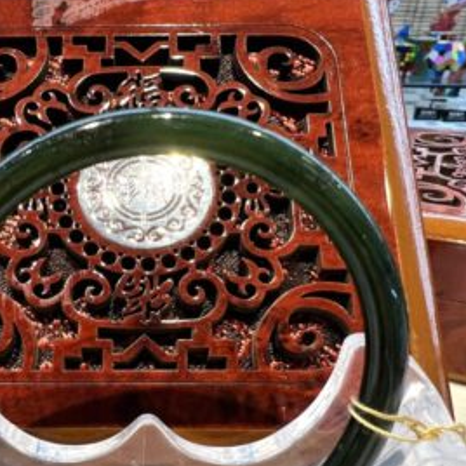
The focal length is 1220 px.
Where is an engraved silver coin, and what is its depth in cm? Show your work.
Position in the image: (146, 199)
Edges: (79, 202), (214, 192)
Span in the image = √((214 − 79)² + (202 − 192)²) = 135 px
True span ≈ 2.7 cm
Distance from the camera = focal length × true span / span in the image = 1220 × 2.7 / 135 = 24.4 cm
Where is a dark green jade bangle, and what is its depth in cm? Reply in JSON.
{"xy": [122, 145], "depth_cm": 17.4}
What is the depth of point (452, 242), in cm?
29.6
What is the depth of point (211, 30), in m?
0.256
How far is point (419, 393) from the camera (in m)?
0.207
